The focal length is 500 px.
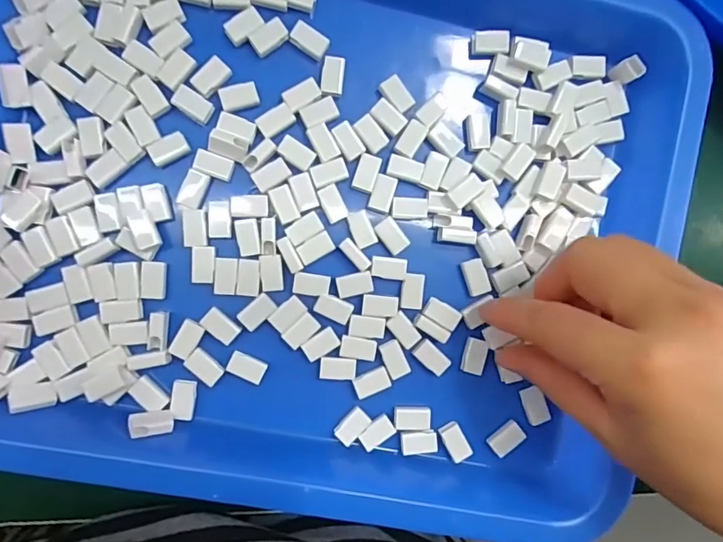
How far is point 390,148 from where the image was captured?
9.71 inches

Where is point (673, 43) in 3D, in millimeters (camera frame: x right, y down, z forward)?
(147, -107, 237)

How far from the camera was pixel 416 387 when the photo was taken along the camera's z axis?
25.2 cm

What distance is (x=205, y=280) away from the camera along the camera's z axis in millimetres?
238

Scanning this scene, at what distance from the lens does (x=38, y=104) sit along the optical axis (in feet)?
0.744

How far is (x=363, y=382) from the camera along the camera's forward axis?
247 mm

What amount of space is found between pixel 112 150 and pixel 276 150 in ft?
0.246

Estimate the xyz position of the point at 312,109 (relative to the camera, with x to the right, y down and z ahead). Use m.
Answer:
(-0.024, -0.078, 0.242)

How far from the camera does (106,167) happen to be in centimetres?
23.3

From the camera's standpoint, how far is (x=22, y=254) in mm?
229

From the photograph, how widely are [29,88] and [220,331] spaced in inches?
5.42

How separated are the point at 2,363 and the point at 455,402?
213 millimetres

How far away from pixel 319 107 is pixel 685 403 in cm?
19.2

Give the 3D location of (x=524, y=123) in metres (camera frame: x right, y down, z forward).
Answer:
(0.082, -0.074, 0.252)

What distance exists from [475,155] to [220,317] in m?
0.148

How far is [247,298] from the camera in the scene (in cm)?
24.1

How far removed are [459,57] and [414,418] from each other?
18.2 centimetres

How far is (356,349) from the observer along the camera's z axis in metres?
0.248
